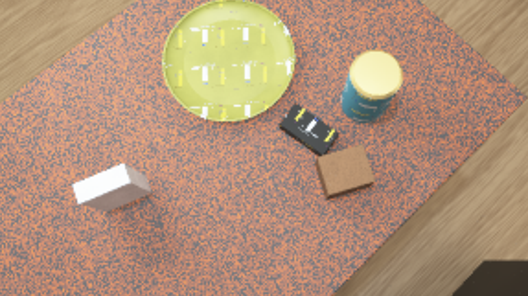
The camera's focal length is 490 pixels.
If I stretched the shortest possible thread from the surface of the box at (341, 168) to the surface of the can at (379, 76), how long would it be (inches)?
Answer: 1.7in
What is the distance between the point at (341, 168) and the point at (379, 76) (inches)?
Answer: 5.1in
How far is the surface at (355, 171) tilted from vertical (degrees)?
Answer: 90 deg
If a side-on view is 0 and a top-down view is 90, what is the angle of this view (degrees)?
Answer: 78 deg
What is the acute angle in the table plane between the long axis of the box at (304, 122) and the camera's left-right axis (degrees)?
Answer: 37 deg
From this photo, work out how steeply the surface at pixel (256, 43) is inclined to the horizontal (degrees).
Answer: 0 deg
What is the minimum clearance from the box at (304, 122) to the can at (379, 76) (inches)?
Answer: 1.3in
